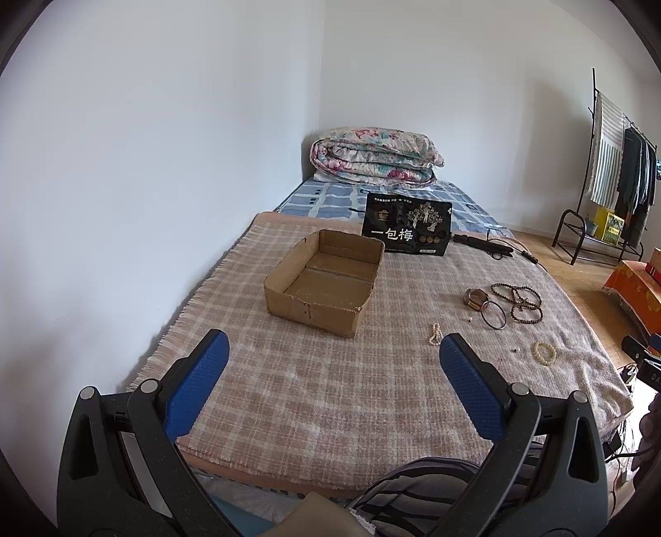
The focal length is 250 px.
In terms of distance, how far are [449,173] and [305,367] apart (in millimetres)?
1831

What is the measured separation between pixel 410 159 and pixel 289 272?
3.533ft

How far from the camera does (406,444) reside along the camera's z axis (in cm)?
24.1

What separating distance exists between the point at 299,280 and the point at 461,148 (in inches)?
67.80

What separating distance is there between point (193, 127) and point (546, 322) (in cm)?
84.9

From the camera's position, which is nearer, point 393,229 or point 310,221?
point 393,229

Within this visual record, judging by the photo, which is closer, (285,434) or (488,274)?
(285,434)

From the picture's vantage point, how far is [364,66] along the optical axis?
4.567 ft

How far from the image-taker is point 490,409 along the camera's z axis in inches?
2.46

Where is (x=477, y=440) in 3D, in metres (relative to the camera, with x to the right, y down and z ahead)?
(0.190, 0.235, 0.227)

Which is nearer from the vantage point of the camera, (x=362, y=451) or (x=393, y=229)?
(x=362, y=451)

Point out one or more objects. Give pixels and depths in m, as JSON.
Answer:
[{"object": "cardboard box", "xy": [324, 281], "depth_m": 0.524}]

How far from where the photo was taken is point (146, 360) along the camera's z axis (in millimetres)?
328

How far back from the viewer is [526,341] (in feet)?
1.22

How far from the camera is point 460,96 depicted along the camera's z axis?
1394 millimetres

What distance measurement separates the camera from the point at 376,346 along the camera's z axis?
38.5 centimetres

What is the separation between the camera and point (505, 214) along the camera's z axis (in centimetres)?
177.2

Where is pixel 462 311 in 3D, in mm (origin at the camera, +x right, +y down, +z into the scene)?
(263, 102, 456)
